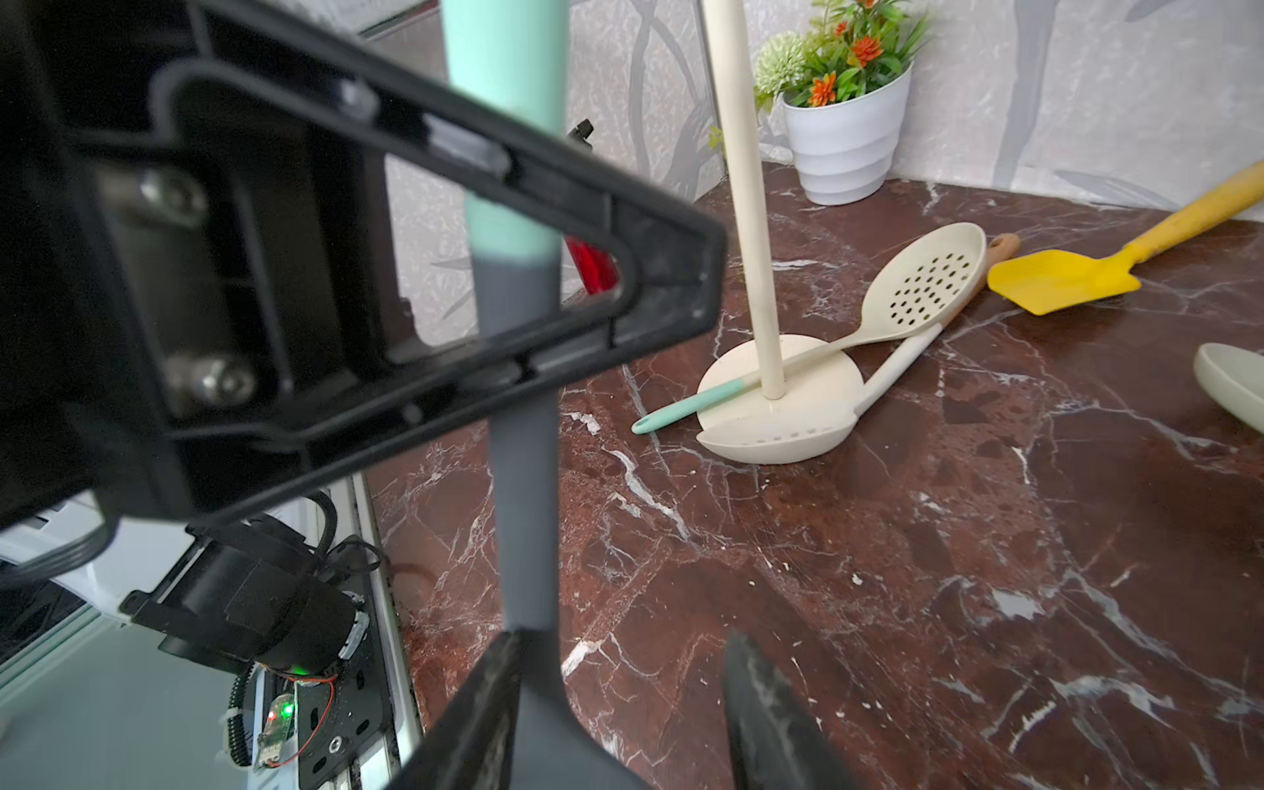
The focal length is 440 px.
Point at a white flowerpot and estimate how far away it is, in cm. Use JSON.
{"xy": [844, 138], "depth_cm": 48.0}
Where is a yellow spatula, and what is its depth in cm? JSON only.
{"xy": [1047, 281], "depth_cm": 35.6}
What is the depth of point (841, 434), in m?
0.287
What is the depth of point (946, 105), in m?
0.490
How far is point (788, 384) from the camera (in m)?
0.394
